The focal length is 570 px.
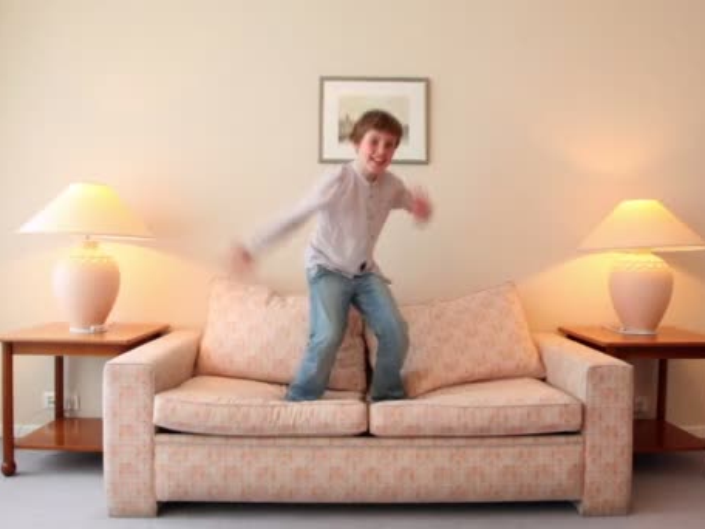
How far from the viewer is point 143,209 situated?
2.90m

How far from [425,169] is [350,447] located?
4.88 ft

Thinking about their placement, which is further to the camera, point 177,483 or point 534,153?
point 534,153

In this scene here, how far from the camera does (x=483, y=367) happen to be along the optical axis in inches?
95.1

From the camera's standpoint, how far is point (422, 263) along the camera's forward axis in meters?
2.90

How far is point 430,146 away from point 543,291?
950 mm

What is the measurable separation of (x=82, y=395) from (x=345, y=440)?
5.29ft

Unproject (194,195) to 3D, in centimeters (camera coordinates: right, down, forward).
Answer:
(-81, -35, 291)

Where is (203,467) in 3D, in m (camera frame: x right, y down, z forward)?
(-0.52, 0.71, 2.00)

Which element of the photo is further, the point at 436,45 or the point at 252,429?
the point at 436,45

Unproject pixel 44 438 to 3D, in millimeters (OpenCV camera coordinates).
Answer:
(-1328, 750, 2477)

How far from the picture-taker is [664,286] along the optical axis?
254cm

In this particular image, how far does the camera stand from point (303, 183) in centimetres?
289

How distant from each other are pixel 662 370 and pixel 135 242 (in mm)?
2746

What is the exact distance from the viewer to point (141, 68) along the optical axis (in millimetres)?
2889

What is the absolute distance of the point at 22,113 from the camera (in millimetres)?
2896

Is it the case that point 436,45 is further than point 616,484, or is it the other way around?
point 436,45

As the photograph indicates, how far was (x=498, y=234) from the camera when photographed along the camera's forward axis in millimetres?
2900

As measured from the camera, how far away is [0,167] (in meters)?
2.90

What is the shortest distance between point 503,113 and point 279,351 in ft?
5.41

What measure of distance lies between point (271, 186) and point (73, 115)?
106cm
